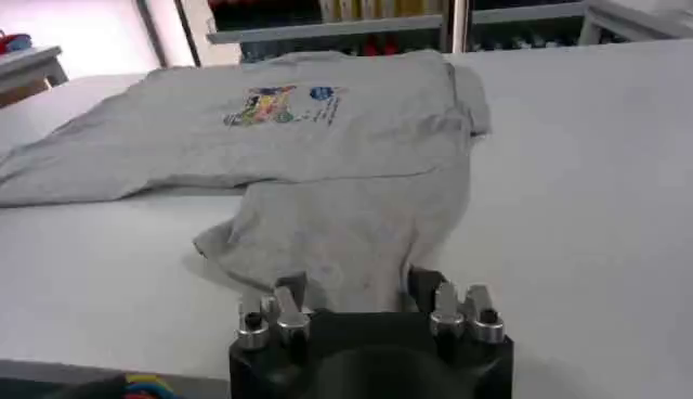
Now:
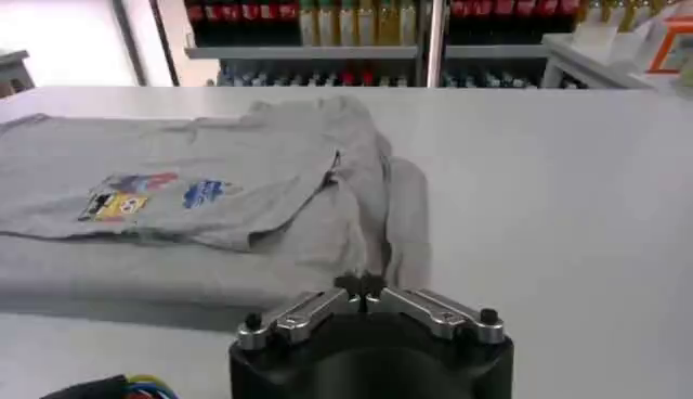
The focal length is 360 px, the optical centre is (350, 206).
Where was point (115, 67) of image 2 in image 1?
[138, 58]
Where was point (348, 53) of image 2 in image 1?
[369, 26]
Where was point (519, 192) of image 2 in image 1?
[567, 148]
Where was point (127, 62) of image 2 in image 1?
[151, 52]
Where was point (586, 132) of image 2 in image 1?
[637, 84]
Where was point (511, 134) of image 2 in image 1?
[553, 92]
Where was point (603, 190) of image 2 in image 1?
[662, 141]
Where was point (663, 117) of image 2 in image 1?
out of view
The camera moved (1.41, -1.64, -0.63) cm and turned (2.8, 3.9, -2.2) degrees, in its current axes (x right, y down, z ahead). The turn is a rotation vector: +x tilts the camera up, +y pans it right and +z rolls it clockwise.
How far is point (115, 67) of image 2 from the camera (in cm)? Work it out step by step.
Match in image 1: (138, 58)
Lens distortion: small
Without the rotation = (138, 58) rotated by (-2.8, -3.9, 2.2) degrees = (114, 64)
Parallax in y = 64 − 67 = -3 px, too small to triangulate
Estimated depth ≈ 209.0 cm
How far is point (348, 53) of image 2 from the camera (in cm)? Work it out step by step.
Match in image 1: (369, 26)
Lens distortion: small
Without the rotation = (369, 26) rotated by (-2.8, -3.9, 2.2) degrees = (351, 48)
Parallax in y = 48 − 53 = -5 px, too small to triangulate
Estimated depth ≈ 132.0 cm
